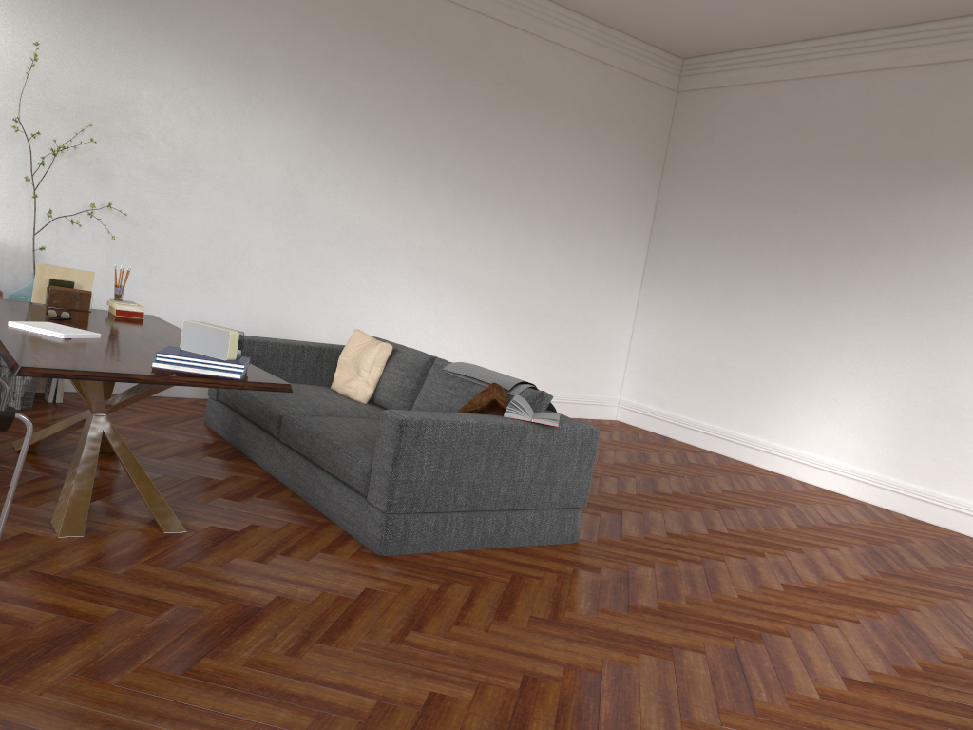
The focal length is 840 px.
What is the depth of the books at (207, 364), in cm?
351.4
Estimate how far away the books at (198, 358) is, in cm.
351.2
